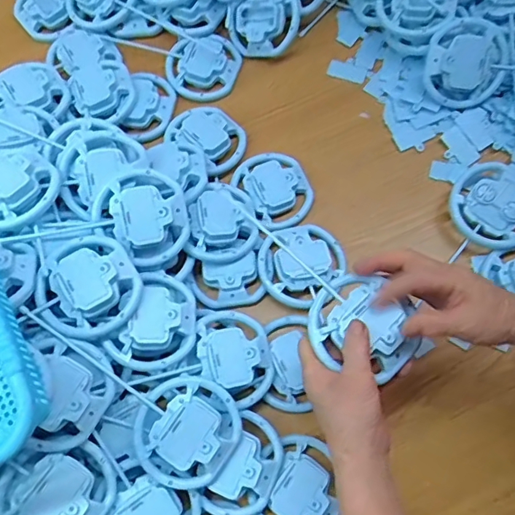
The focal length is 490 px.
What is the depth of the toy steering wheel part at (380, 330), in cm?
45.3
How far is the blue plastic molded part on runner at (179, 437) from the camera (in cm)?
48.0
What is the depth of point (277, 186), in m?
0.602
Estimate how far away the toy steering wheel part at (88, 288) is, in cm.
48.8
